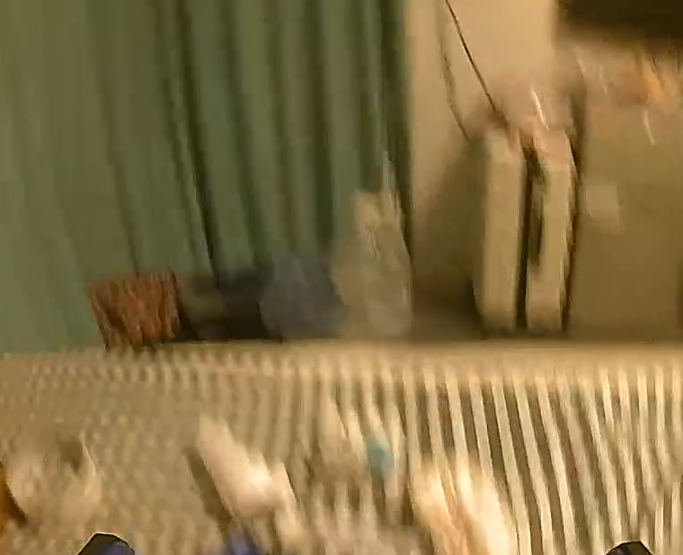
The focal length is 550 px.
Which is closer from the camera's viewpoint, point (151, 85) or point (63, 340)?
point (63, 340)

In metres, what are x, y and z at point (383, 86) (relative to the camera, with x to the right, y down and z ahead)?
(0.137, -0.674, 1.863)

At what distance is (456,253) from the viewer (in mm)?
1983

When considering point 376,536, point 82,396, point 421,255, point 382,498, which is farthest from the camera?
point 421,255

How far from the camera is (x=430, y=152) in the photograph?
1.885m

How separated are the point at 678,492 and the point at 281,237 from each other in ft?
6.249

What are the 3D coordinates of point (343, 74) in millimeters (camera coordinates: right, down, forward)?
(1, -723, 1868)

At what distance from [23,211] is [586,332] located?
1649mm

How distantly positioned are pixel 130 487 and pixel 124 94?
1.596 metres

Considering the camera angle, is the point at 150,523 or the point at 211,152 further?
the point at 211,152

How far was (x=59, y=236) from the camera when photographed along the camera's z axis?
51.60 inches

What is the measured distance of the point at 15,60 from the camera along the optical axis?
1.109 metres

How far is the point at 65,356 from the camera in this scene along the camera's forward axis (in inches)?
21.42

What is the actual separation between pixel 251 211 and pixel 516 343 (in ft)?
3.618

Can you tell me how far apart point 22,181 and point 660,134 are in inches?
66.53

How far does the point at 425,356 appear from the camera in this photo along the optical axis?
50.2cm

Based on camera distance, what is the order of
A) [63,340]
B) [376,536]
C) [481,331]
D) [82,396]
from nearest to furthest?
1. [376,536]
2. [82,396]
3. [63,340]
4. [481,331]

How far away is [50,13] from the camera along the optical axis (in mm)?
1228

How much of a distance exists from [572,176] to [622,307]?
0.460 m

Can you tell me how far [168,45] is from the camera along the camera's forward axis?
1.838m

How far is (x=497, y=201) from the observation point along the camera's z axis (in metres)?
1.527

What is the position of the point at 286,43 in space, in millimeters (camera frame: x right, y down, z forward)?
(-201, -844, 1856)

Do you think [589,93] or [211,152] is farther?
[211,152]
